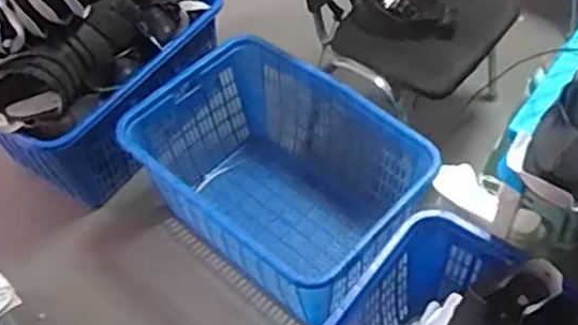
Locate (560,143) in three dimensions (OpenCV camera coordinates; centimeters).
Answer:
(46.0, -3.3, 112.2)

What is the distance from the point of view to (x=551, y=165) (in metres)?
1.123

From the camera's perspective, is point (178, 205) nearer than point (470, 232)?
No

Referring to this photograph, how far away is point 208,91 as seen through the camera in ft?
6.800

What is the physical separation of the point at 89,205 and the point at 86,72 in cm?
51.1

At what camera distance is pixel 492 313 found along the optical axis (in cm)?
132.0

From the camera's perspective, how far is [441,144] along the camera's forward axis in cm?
221.8

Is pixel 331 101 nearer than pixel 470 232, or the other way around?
pixel 470 232

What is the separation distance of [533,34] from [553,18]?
9.5 centimetres

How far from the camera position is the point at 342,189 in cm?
204.7

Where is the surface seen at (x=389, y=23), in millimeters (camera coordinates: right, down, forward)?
(284, -393, 1893)

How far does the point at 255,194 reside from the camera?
2178mm

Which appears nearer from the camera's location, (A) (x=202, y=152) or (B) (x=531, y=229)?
(B) (x=531, y=229)

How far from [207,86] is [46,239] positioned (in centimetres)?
73.2

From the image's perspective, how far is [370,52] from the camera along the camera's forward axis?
191.2cm

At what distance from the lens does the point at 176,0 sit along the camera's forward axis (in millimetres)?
2081

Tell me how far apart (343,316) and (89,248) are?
1.072m

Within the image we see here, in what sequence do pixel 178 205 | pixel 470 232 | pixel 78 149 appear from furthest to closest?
pixel 78 149, pixel 178 205, pixel 470 232

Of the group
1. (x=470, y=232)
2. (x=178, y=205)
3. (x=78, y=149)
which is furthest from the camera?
(x=78, y=149)

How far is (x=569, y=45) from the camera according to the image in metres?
1.339

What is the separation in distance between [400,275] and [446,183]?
10.46 inches

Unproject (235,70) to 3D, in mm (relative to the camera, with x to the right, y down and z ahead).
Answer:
(-161, -278, 2051)

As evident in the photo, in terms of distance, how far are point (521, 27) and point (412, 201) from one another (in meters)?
1.206
